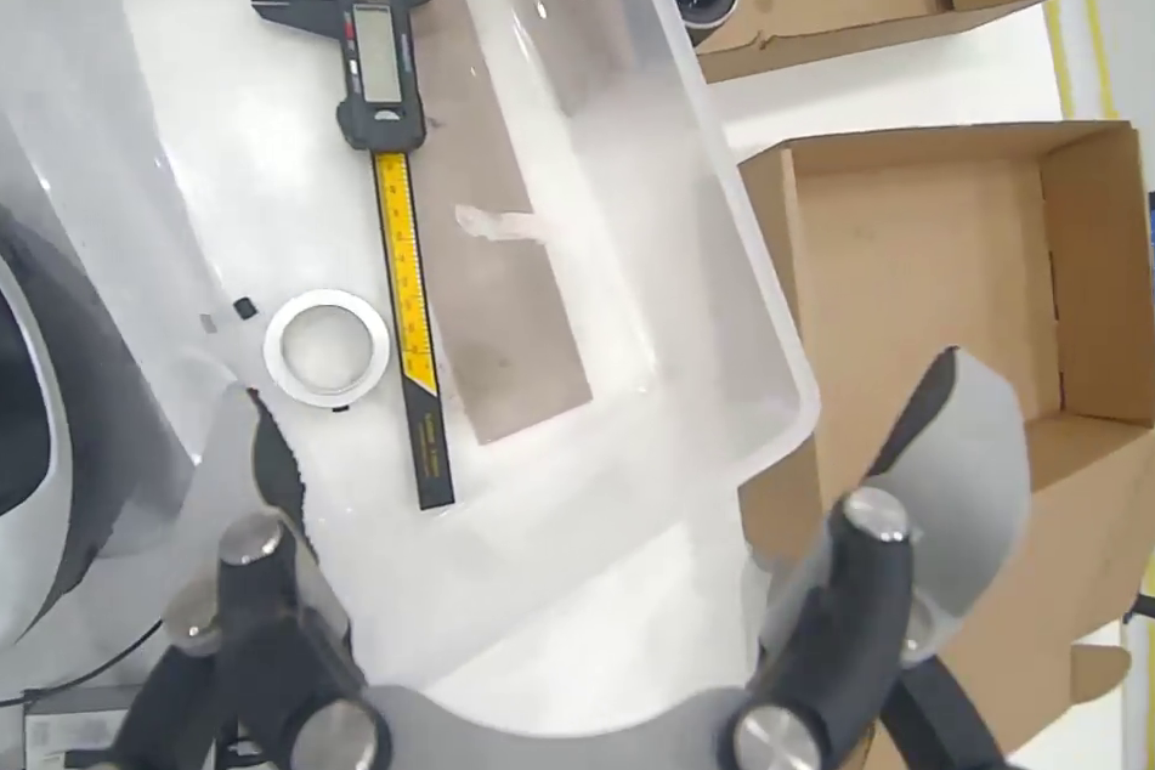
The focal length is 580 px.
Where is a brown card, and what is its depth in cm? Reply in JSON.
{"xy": [496, 304], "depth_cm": 27.7}
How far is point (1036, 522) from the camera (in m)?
0.34
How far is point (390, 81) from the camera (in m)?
0.24
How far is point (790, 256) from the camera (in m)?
0.26
